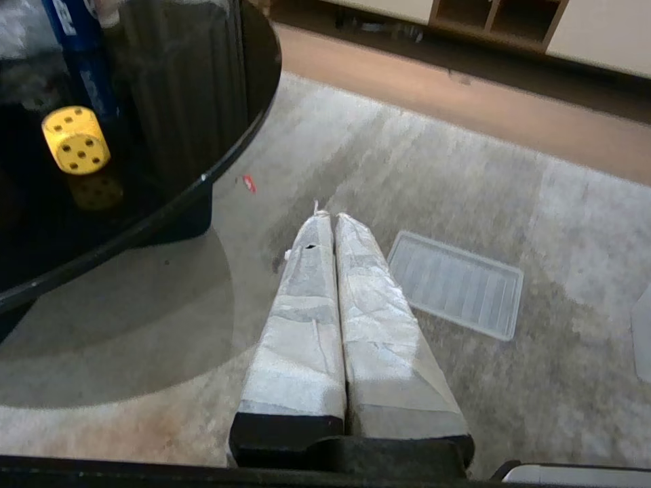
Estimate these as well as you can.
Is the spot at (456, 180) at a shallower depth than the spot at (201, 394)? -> No
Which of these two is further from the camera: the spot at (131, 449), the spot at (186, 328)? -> spot at (186, 328)
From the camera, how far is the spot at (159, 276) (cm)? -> 88.4
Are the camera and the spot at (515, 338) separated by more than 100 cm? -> No
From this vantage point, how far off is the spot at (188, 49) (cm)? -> 63.2
